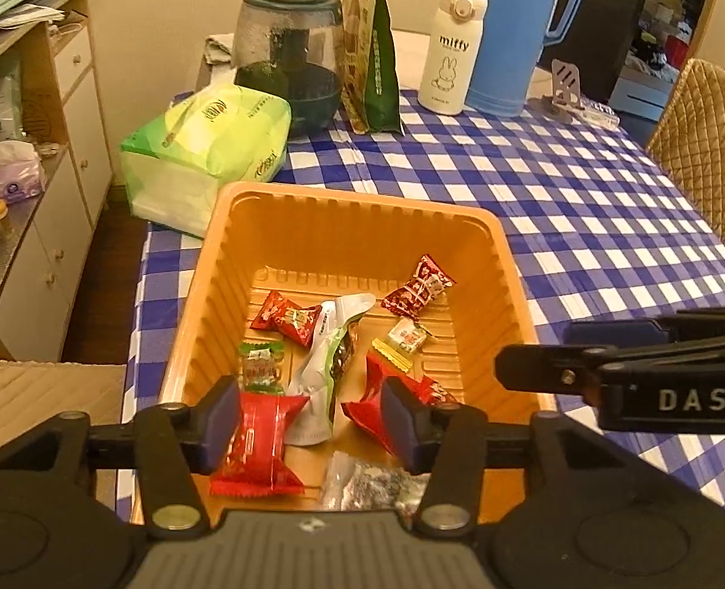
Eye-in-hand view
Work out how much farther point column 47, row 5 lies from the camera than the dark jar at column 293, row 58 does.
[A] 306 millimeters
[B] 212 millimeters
[A]

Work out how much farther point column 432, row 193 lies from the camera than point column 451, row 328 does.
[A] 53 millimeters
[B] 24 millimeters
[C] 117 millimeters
[C]

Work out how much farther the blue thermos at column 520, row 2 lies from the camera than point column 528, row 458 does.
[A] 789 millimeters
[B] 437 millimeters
[B]

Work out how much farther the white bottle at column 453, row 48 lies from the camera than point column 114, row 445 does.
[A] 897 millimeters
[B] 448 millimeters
[B]

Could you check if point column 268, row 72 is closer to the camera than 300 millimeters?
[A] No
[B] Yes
[A]

